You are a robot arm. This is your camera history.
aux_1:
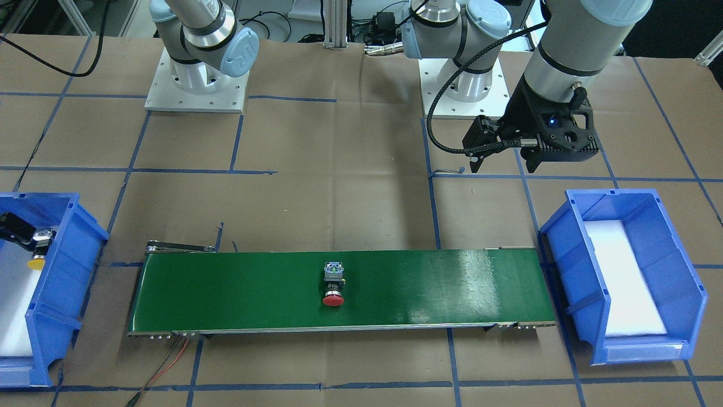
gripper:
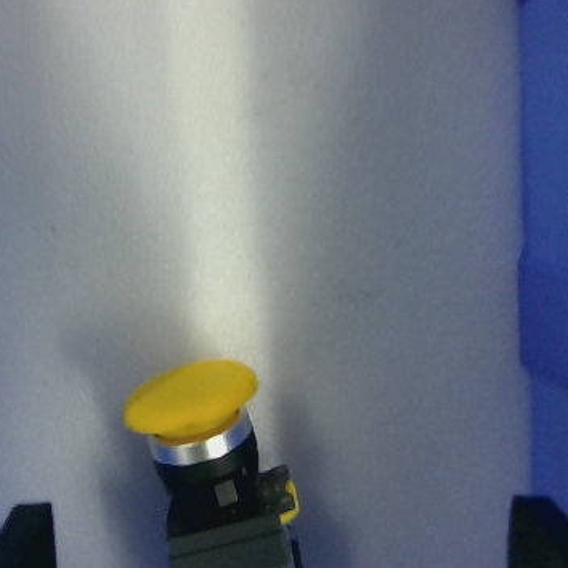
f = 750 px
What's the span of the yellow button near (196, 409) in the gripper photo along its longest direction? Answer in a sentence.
In the real world, the longest dimension of the yellow button near (196, 409) in the gripper photo is about 4.0cm.
